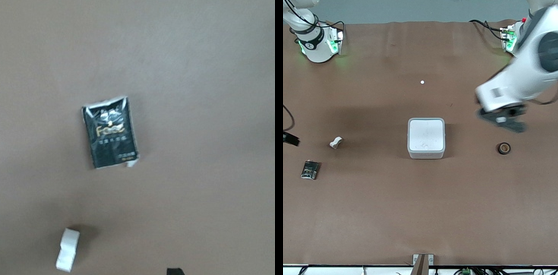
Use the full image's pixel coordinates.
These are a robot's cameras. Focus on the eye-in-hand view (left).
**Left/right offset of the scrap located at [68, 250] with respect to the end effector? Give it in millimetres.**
Left 24mm.

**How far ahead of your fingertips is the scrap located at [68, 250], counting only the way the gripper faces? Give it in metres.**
0.18m.

